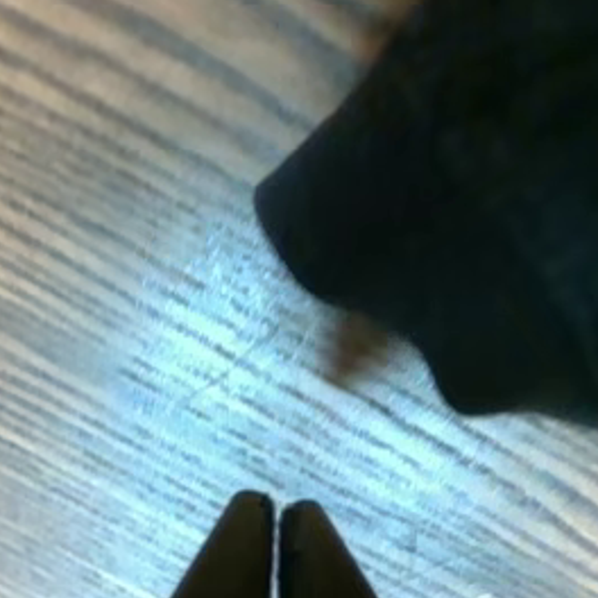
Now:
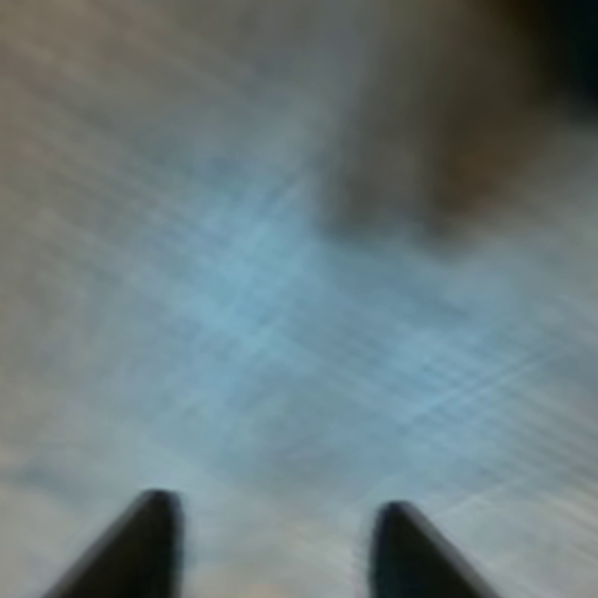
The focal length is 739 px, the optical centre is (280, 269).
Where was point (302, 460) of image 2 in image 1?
out of view
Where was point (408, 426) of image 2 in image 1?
out of view
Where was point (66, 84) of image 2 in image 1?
out of view
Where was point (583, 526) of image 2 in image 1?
out of view
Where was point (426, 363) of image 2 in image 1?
hidden
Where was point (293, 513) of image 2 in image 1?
out of view
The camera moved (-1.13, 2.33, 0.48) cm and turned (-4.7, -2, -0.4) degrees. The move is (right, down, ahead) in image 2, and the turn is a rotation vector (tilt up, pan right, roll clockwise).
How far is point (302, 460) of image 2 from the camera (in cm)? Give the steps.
Same point in image 1: out of view, so can't triangulate
Depth by eye ≈ 14.3 cm
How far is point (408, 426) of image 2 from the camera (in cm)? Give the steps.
Same point in image 1: out of view, so can't triangulate
Depth by eye ≈ 13.2 cm
